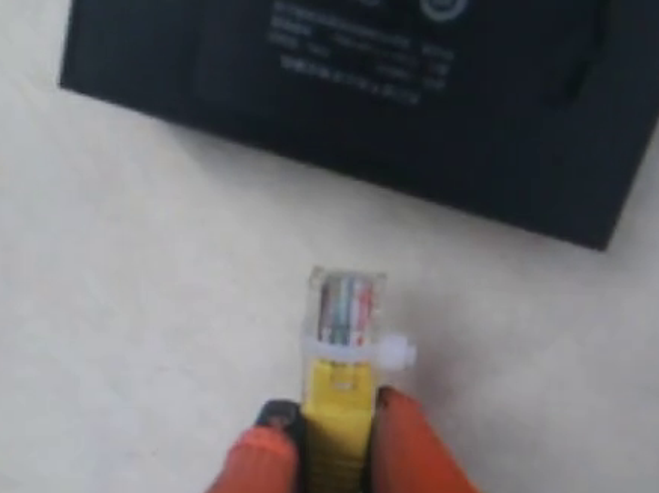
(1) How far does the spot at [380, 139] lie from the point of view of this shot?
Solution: Approximately 10.1 cm.
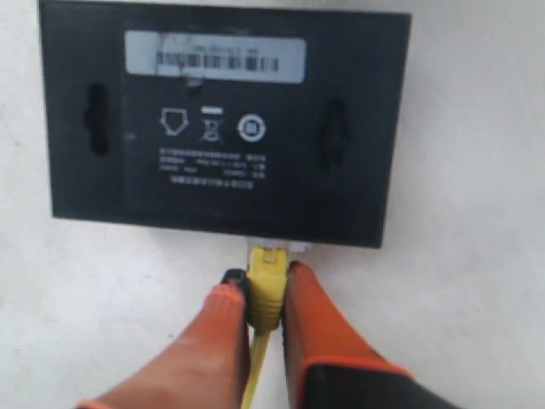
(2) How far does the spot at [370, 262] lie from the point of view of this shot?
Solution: Approximately 13.6 cm.
